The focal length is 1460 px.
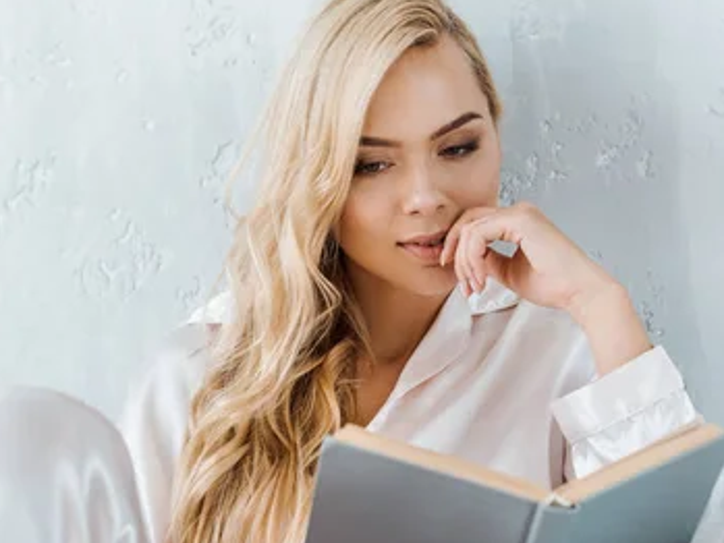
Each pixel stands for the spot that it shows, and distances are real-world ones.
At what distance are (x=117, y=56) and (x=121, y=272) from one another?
27 centimetres

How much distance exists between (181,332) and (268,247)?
6.0 inches

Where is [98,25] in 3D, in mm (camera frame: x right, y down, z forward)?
(-325, -303, 1792)

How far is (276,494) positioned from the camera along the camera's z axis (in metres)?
1.57

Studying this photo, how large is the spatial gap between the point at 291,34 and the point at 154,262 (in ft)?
1.09

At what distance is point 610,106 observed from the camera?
167 centimetres

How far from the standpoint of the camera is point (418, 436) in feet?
5.19

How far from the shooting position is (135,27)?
1784 millimetres

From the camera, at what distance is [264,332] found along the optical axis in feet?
5.24

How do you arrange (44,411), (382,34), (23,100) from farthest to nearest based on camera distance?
(23,100) → (382,34) → (44,411)

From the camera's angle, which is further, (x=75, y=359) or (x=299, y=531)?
(x=75, y=359)

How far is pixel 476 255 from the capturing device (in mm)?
1476

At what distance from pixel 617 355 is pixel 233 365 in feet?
1.44

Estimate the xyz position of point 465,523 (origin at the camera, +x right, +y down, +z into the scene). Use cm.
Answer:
(7, 18, 103)

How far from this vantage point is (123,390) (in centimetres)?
183

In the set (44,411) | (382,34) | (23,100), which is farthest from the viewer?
(23,100)

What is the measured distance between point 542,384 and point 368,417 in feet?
0.66

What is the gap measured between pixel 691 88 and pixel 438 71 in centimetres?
32

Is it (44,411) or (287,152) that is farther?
(287,152)

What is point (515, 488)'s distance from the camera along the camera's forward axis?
1.01 metres

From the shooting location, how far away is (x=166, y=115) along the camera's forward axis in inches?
70.4

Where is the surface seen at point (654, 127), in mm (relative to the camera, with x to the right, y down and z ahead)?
(329, -162, 1657)

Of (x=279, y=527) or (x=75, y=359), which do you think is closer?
(x=279, y=527)
